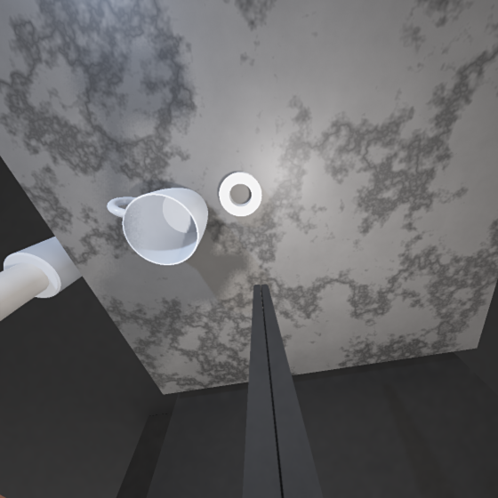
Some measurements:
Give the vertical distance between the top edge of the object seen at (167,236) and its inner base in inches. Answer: 3.5
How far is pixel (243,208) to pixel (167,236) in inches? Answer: 4.7
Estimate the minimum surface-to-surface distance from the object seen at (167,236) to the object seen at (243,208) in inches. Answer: 0.9
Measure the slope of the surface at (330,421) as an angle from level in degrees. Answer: 90
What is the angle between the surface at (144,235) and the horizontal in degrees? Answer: 87
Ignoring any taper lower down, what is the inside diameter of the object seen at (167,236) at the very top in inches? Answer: 3.2
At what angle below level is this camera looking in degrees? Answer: 66
